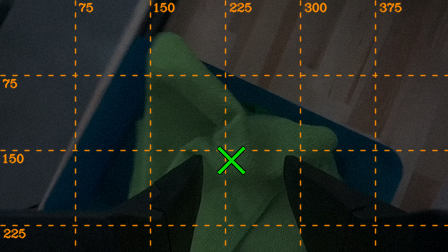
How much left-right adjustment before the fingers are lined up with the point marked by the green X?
left by 0.007 metres
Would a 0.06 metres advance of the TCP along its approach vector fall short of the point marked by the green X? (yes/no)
no
